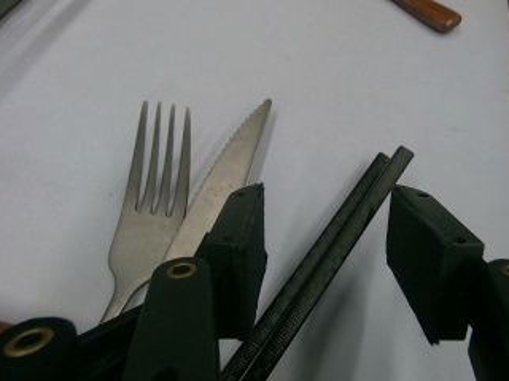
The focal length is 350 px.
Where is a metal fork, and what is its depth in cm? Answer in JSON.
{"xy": [150, 221], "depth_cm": 12.5}
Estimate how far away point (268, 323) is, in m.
0.10
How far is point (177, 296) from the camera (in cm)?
6.1
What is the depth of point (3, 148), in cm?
13.8
